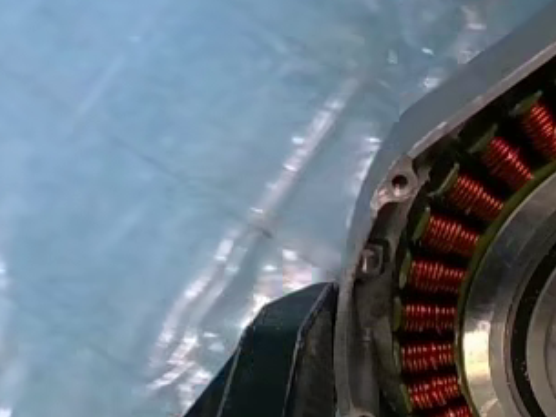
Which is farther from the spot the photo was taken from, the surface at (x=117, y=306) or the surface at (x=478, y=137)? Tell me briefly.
The surface at (x=117, y=306) sits farther back.
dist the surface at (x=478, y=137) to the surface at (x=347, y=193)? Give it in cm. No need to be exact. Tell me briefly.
It comes to 5 cm.
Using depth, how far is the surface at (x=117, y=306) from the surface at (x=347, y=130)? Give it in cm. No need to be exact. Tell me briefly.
Best guess: 6 cm.
